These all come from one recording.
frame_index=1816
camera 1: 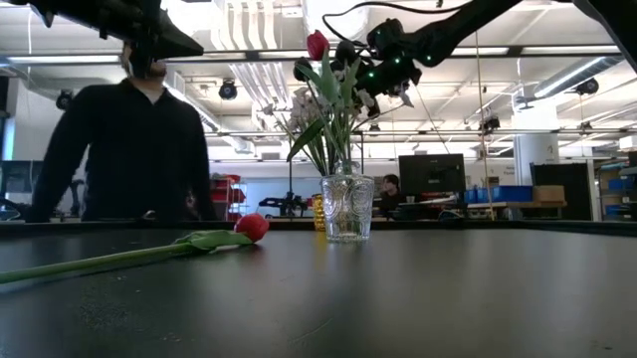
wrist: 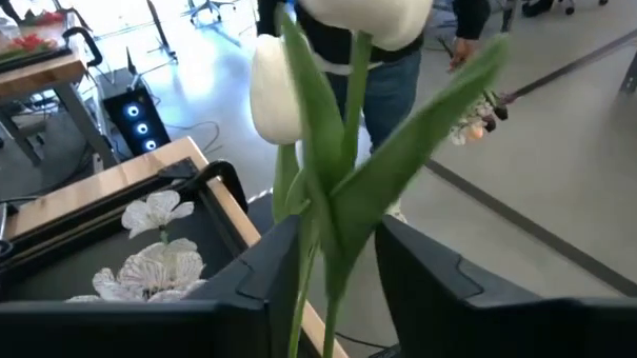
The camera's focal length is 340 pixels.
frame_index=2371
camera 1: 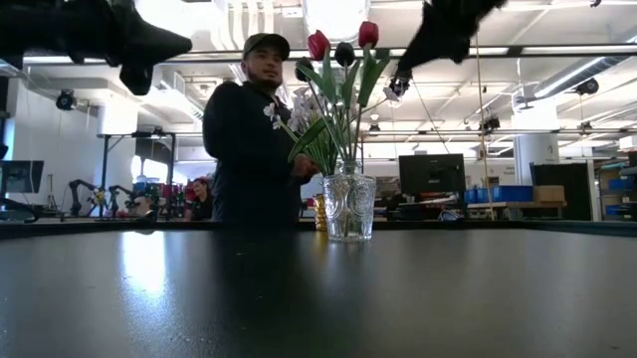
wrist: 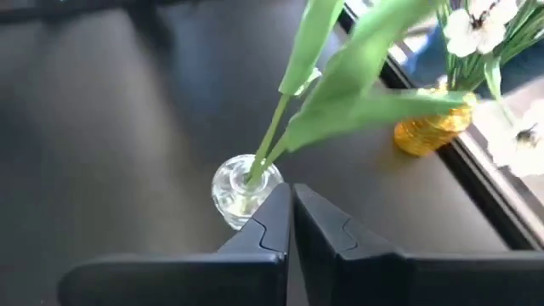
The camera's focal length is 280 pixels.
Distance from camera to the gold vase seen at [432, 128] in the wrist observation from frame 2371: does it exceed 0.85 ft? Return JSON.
{"estimate": true}
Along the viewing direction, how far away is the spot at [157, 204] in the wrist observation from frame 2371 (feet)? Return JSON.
{"estimate_ft": 1}
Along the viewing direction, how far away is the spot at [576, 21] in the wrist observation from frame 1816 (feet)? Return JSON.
{"estimate_ft": 10}
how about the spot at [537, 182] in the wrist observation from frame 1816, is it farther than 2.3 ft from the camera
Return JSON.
{"estimate": true}
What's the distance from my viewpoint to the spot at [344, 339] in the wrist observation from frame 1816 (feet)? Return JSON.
{"estimate_ft": 4}
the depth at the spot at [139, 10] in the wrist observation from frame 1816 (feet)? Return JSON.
{"estimate_ft": 12}
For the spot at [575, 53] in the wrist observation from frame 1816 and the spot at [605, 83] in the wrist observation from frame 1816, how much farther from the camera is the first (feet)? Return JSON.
{"estimate_ft": 1}
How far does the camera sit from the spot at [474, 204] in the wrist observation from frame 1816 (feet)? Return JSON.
{"estimate_ft": 5}
